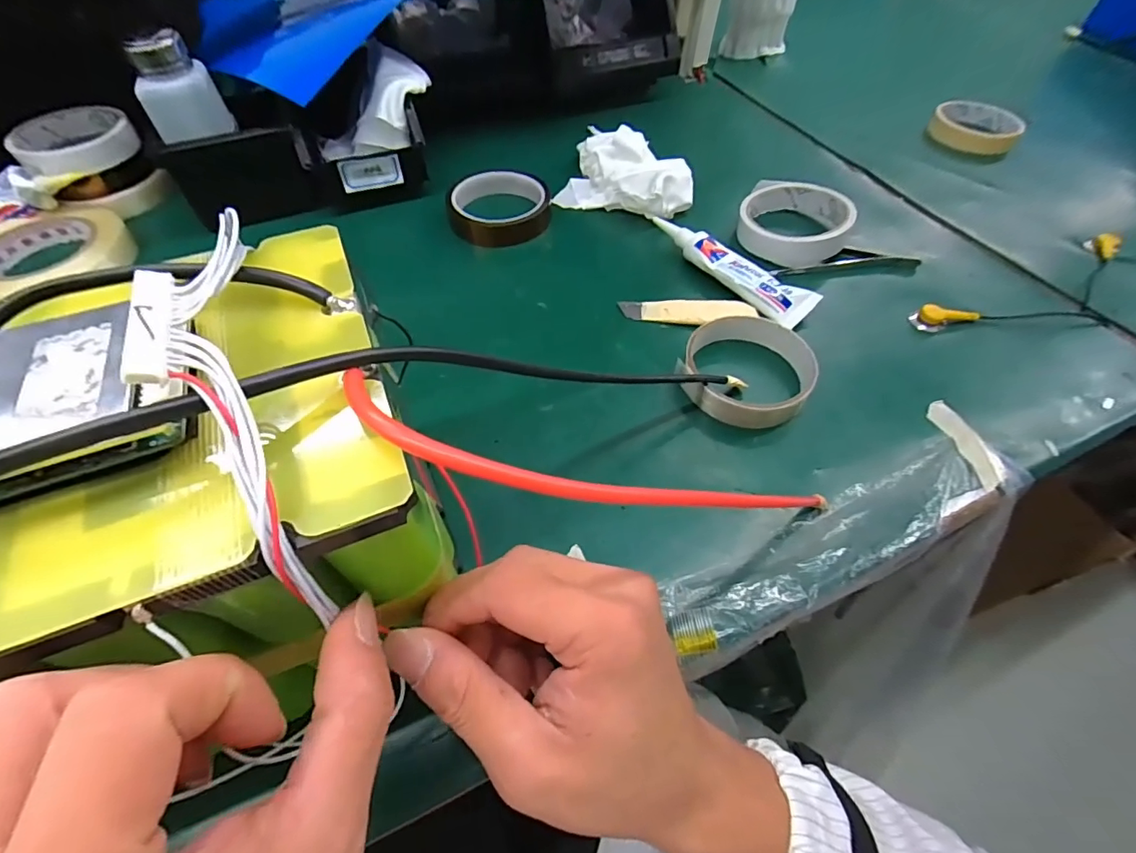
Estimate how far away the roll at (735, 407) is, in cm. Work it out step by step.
Opposite edges: (675, 371), (819, 370)
True size ≈ 9.6 cm
Apparent size = √((819 - 675)² + (371 - 370)²) = 144 px
Focal length ≈ 500 px
Depth = focal length · true size / apparent size = 500 · 9.6 / 144 = 33.3 cm
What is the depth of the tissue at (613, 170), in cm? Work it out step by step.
Opposite edges: (559, 191), (691, 206)
True size ≈ 12.0 cm
Apparent size = √((691 - 559)² + (206 - 191)²) = 133 px
Depth = focal length · true size / apparent size = 500 · 12.0 / 133 = 45.1 cm
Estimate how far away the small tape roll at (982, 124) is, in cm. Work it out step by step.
Opposite edges: (930, 118), (1019, 138)
True size ≈ 9.7 cm
Apparent size = √((1019 - 930)² + (138 - 118)²) = 91 px
Depth = focal length · true size / apparent size = 500 · 9.7 / 91 = 53.3 cm
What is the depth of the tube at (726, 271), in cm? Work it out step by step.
Opposite edges: (649, 217), (814, 307)
True size ≈ 14.7 cm
Apparent size = √((814 - 649)² + (307 - 217)²) = 188 px
Depth = focal length · true size / apparent size = 500 · 14.7 / 188 = 39.1 cm
